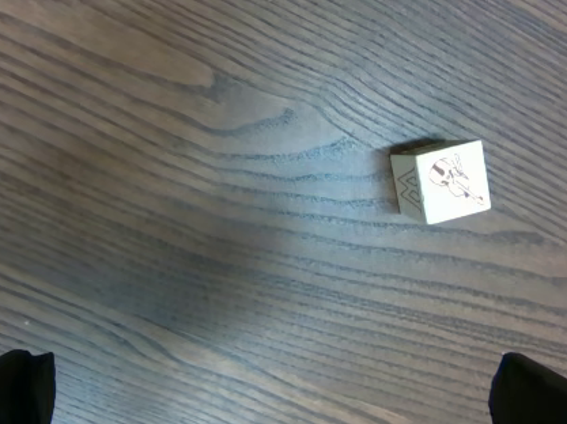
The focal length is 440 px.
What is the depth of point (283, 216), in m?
0.215
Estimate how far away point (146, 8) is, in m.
0.196
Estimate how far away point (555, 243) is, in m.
0.231
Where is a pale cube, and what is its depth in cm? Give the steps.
Pixel: (442, 181)
Edge pixels: (392, 189), (486, 174)
Apparent span = √((486 − 392)² + (189 − 174)²) = 95 px
Actual span ≈ 4.2 cm
Depth = focal length × actual span / apparent span = 440 × 4.2 / 95 = 19.5 cm
